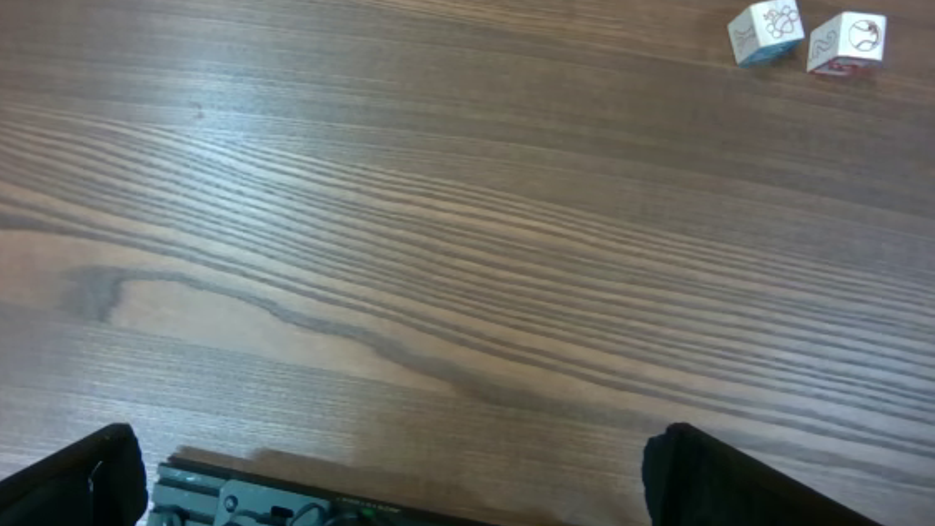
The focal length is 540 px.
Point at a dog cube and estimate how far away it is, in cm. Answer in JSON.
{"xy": [766, 34], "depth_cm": 35.9}
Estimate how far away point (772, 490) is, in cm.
7.0
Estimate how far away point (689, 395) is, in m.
0.376
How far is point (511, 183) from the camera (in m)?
0.389
